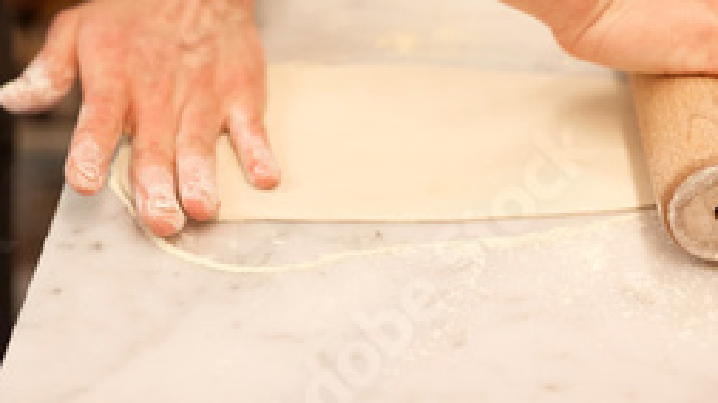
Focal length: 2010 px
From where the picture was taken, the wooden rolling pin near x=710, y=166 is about 102.0 cm away.
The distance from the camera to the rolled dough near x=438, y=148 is 112.7 cm.
